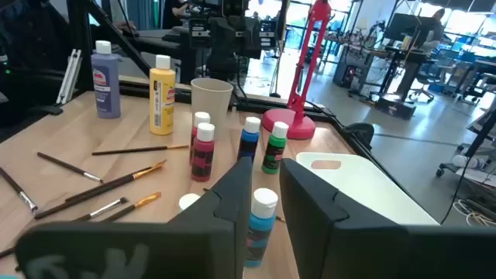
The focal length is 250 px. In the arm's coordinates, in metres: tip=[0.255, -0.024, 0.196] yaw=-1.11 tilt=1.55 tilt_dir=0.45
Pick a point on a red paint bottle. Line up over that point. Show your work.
Red paint bottle: pixel (204, 144)
Going straight down, the gripper lands: below the picture
Offset right in the picture ≈ -0.058 m
Offset up in the picture ≈ 0.271 m
Picture right, in the arm's axes = (cos(yaw), sin(yaw)) = (cos(-1.11), sin(-1.11)) = (0.445, -0.896)
Picture up, in the arm's axes = (-sin(yaw), cos(yaw)) = (0.896, 0.445)
Move = offset right × picture right + offset up × picture up = -0.058 × (0.445, -0.896) + 0.271 × (0.896, 0.445) = (0.217, 0.173) m
New position = tip + move = (0.255, -0.024) + (0.217, 0.173) = (0.472, 0.149) m
Distance to move = √(0.217² + 0.173²) = 0.278 m
Lined up to begin with (within 0.02 m)? 0.278 ≥ 0.02, so no
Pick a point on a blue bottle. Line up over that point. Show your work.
Blue bottle: pixel (264, 201)
Going straight down, the gripper lands: below the picture
Offset right in the picture ≈ 0.026 m
Offset up in the picture ≈ 0.127 m
Picture right, in the arm's axes = (cos(yaw), sin(yaw)) = (cos(-1.11), sin(-1.11)) = (0.445, -0.896)
Picture up, in the arm's axes = (-sin(yaw), cos(yaw)) = (0.896, 0.445)
Move = offset right × picture right + offset up × picture up = 0.026 × (0.445, -0.896) + 0.127 × (0.896, 0.445) = (0.125, 0.033) m
New position = tip + move = (0.255, -0.024) + (0.125, 0.033) = (0.380, 0.009) m
Distance to move = √(0.125² + 0.033²) = 0.129 m
Lined up to begin with (within 0.02 m)? 0.129 ≥ 0.02, so no
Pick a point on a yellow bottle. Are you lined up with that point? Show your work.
Yellow bottle: pixel (163, 74)
Going straight down, the gripper lands: below the picture
Offset right in the picture ≈ -0.166 m
Offset up in the picture ≈ 0.399 m
Picture right, in the arm's axes = (cos(yaw), sin(yaw)) = (cos(-1.11), sin(-1.11)) = (0.445, -0.896)
Picture up, in the arm's axes = (-sin(yaw), cos(yaw)) = (0.896, 0.445)
Move = offset right × picture right + offset up × picture up = -0.166 × (0.445, -0.896) + 0.399 × (0.896, 0.445) = (0.284, 0.326) m
New position = tip + move = (0.255, -0.024) + (0.284, 0.326) = (0.539, 0.302) m
Distance to move = √(0.284² + 0.326²) = 0.432 m
Lined up (within 0.02 m)? 0.432 ≥ 0.02, so no
